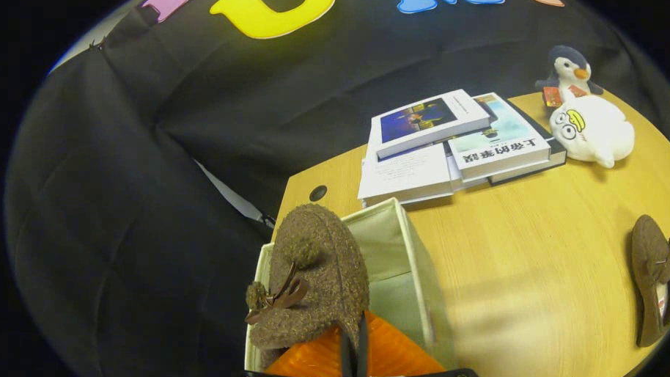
From the lens, the spot at pixel (512,169) is about 12.3 in away.
Measured in 3D, the distance from the spot at pixel (375,357) to the spot at pixel (447,194) is 13.0 in.
The range offset of the spot at pixel (447,194) beyond the spot at pixel (375,357) is 10.9 in.
